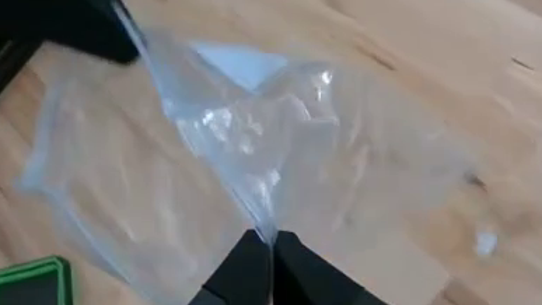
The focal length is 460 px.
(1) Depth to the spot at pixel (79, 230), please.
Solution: 45.7 centimetres
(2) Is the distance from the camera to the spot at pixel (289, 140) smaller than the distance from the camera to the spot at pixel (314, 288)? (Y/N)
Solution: N
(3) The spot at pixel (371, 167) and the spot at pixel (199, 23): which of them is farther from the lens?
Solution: the spot at pixel (199, 23)
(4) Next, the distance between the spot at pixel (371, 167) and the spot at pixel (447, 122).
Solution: 7.3 centimetres
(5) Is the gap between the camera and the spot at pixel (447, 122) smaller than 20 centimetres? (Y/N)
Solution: N
